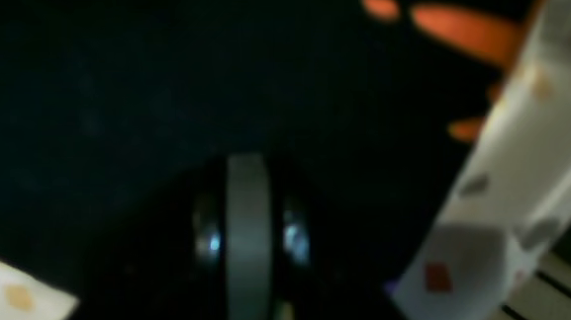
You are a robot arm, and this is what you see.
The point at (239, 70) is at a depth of 13.8 cm.
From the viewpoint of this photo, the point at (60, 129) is 14.3 cm away.
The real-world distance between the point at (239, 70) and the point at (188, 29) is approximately 1.6 cm.
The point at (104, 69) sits 14.0 cm from the camera.
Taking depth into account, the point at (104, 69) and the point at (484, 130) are 9.6 cm apart.
